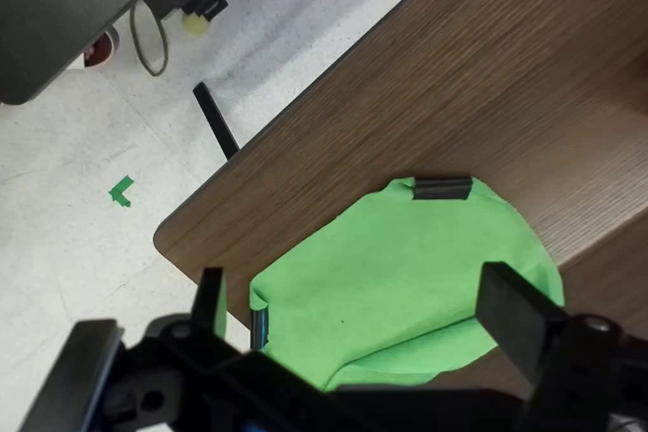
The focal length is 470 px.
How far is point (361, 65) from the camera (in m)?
0.386
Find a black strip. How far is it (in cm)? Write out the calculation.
Position in the image: (432, 189)
Edges: (414, 188), (471, 188)
Span in pixels = 471 − 414 = 57 px
Physical span ≈ 5.2 cm
Depth = focal length × physical span ÷ span in pixels = 470 × 5.2 ÷ 57 = 42.9 cm
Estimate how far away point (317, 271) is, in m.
0.474
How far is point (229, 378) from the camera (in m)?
0.090
